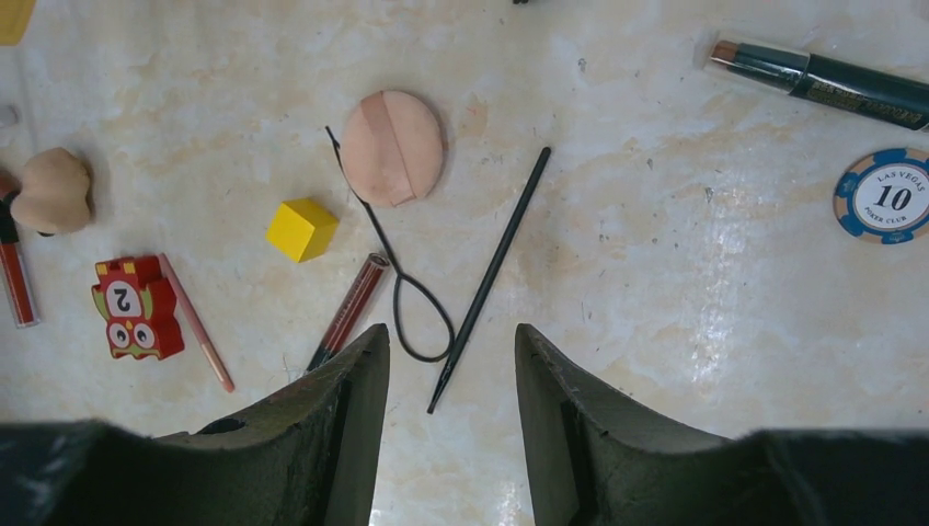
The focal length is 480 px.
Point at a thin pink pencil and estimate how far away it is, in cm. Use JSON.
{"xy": [194, 321], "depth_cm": 32.3}
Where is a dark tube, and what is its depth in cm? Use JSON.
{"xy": [823, 83], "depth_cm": 18.6}
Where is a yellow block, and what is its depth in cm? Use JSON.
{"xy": [300, 228], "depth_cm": 25.6}
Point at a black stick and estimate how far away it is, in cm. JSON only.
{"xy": [490, 277], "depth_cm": 25.5}
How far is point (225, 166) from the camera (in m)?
0.29
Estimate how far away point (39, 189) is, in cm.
31.1
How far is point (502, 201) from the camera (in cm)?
24.7
